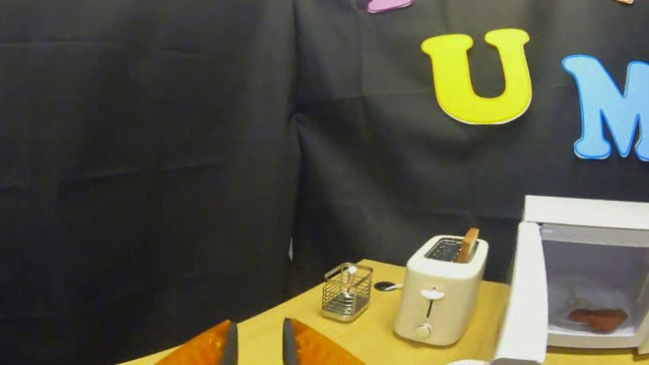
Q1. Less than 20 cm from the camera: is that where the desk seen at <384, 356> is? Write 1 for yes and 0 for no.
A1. 0

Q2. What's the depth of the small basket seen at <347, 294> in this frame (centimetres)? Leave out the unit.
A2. 57.4

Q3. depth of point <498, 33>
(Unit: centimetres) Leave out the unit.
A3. 71.7

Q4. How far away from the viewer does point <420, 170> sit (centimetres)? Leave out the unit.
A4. 89.0

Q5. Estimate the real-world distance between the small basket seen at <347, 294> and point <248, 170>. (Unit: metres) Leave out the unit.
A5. 0.521

